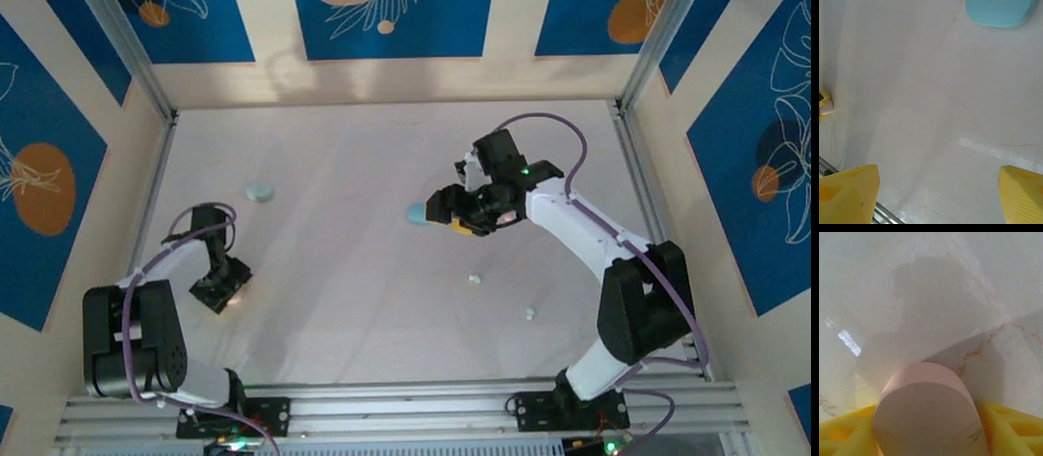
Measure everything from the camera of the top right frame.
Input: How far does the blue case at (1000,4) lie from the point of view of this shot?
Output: 16.4 cm
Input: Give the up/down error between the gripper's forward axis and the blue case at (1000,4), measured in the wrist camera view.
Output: up 7.4 cm
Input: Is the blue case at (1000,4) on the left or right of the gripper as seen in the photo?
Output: right
